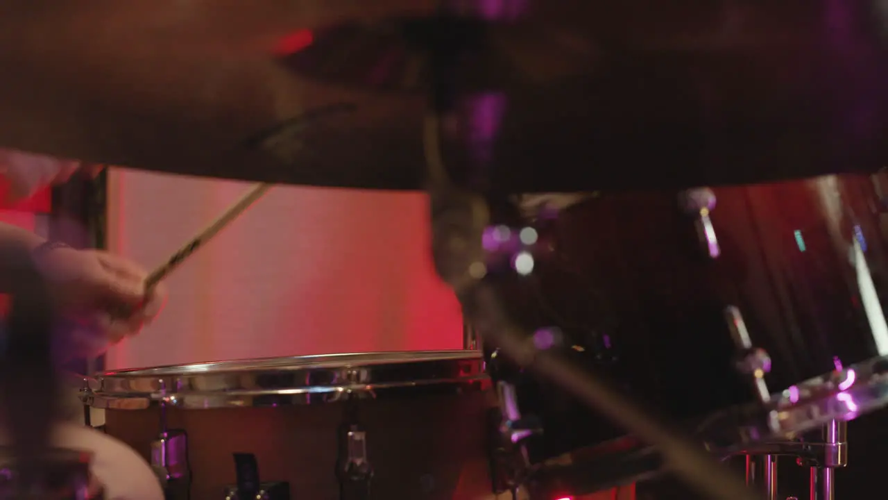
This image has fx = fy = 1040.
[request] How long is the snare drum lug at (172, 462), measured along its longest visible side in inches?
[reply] 2.2 inches
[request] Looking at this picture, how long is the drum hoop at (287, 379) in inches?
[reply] 13.3 inches
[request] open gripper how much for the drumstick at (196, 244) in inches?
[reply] 0.5 inches
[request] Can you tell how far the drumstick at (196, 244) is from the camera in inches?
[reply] 44.8 inches
